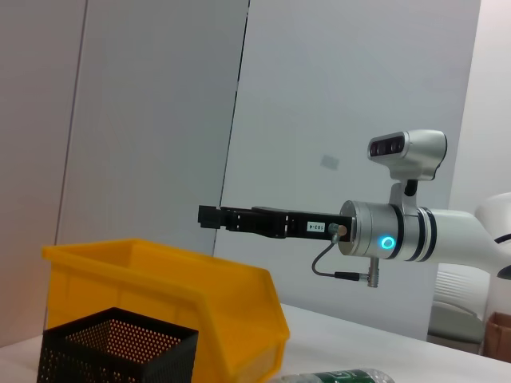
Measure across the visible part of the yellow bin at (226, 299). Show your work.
Real size ≈ 23.6 cm
Opposite edges: (51, 282), (285, 340)
Size in pixels = sqrt((285 - 51)^2 + (340 - 282)^2) = 241 px
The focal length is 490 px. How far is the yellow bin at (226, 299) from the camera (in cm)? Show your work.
Distance from the camera = focal length * real size / size in pixels = 490 * 23.6 / 241 = 48.0 cm
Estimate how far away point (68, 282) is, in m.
0.459
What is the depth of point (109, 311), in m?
0.352
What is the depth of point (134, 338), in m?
0.348
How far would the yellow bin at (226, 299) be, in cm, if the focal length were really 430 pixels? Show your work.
Distance from the camera = focal length * real size / size in pixels = 430 * 23.6 / 241 = 42.1 cm
